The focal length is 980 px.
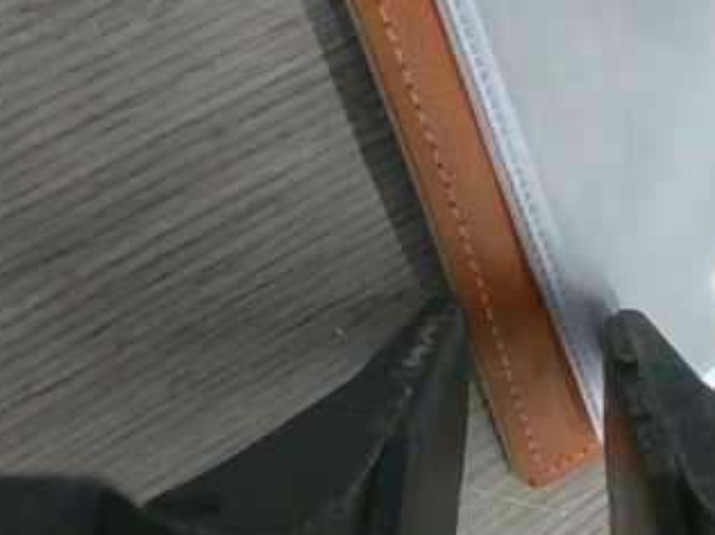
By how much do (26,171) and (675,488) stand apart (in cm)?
9.0

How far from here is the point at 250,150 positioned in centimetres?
13.6

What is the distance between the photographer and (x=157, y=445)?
0.146m

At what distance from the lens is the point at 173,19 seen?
129mm

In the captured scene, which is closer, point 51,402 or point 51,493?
point 51,493

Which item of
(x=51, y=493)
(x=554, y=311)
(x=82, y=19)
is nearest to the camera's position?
(x=51, y=493)

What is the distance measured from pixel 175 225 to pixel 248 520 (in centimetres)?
7.0

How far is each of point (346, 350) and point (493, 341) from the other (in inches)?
0.86

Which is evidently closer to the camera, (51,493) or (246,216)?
(51,493)

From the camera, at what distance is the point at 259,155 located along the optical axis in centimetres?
13.7

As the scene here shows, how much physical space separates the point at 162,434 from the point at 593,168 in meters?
0.072

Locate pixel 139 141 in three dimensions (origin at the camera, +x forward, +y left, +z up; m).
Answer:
(0.133, 0.027, 0.016)

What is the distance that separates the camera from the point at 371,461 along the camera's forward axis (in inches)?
3.43

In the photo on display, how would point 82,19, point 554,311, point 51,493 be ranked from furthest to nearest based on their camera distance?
1. point 554,311
2. point 82,19
3. point 51,493

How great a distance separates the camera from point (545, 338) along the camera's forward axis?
5.84 inches

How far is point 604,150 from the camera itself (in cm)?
14.0

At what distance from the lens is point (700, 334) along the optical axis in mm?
156

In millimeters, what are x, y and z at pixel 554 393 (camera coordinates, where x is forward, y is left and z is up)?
(153, -31, -20)

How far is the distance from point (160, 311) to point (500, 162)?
5.0 centimetres

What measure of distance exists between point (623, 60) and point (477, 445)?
0.066 m

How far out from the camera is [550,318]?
0.483ft

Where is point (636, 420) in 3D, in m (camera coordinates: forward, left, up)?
(0.094, -0.027, -0.015)
